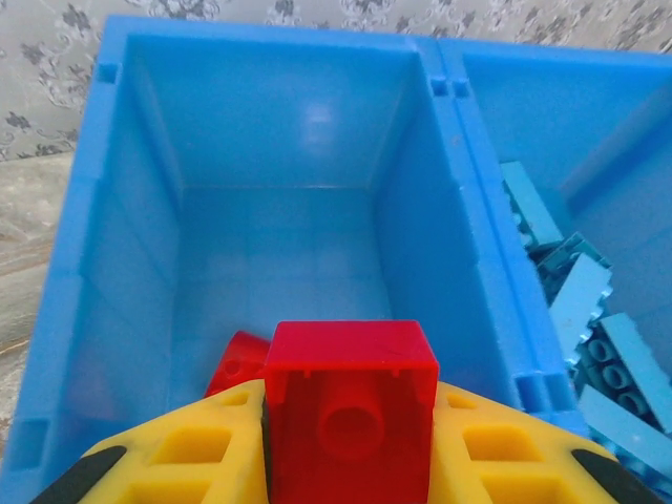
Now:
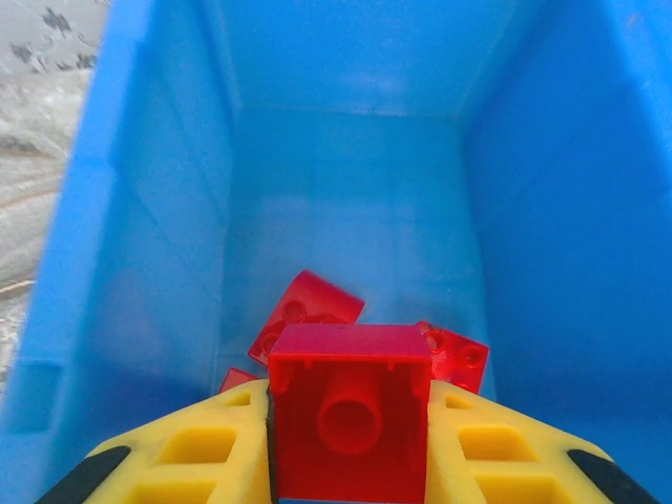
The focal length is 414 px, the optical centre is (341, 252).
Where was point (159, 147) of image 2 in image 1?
[113, 247]
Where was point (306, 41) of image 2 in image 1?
[235, 139]
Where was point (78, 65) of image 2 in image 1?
[37, 154]
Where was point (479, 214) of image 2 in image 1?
[387, 269]
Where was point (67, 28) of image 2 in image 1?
[27, 126]
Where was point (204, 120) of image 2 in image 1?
[151, 211]
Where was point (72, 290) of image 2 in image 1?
[54, 366]
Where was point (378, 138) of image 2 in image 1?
[303, 208]
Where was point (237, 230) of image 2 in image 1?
[184, 295]
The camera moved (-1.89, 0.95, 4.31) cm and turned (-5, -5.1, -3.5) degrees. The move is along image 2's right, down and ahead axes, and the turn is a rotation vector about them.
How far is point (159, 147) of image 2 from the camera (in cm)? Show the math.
Match in image 1: (113, 247)
Lens distortion: small
With the camera's turn undone = (113, 247) rotated by (5, 5.1, 3.5) degrees = (159, 199)
Shift in y = 199 − 147 = 52 px
Pixels from centre = 199 − 252 = -53 px
Depth = (focal length × move down − pixels from centre × move ahead) ÷ shift = (414 × 0.95 − (-53) × 4.31) ÷ 52 = (393.3 − (-228.43)) ÷ 52 = 621.73 ÷ 52 = 12.0 cm
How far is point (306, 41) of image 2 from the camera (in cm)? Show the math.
Match in image 1: (235, 139)
Lens distortion: small
With the camera's turn undone = (235, 139) rotated by (5, 5.1, 3.5) degrees = (279, 96)
Shift in y = 96 − 41 = 55 px
Pixels from centre = 96 − 252 = -156 px
Depth = (focal length × move down − pixels from centre × move ahead) ÷ shift = (414 × 0.95 − (-156) × 4.31) ÷ 55 = (393.3 − (-672.36)) ÷ 55 = 1065.66 ÷ 55 = 19.4 cm
